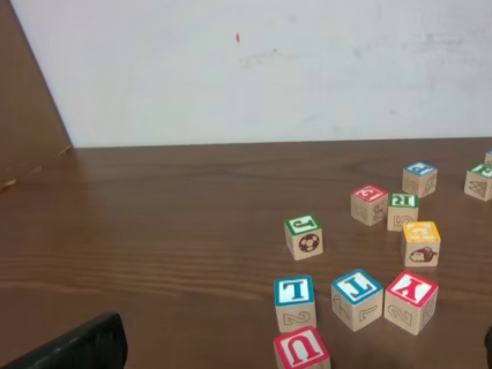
| lens-to-block near (411, 293) distance (inches) | 11 |
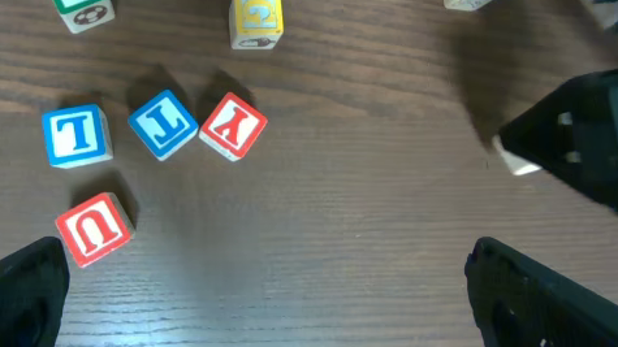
| lens-to-yellow block near (258, 8) distance (inches) | 11 |
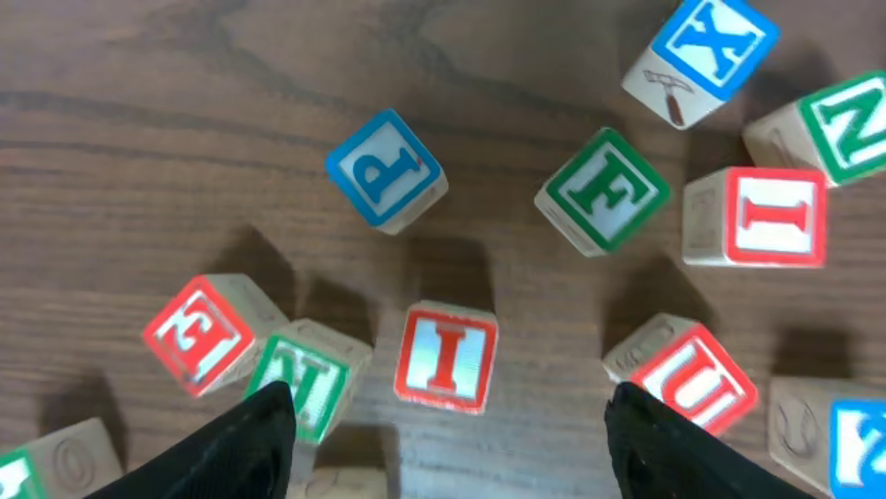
| lens-to-blue block near (382, 168) distance (inches) | 6 |
